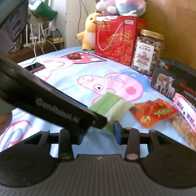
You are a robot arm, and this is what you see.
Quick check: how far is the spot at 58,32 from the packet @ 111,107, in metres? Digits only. 0.728
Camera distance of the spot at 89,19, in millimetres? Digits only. 469
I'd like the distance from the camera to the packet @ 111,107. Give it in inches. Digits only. 6.8
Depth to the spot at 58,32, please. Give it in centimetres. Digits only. 64.7
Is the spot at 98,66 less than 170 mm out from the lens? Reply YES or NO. NO
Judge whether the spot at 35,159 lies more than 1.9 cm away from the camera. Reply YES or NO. YES
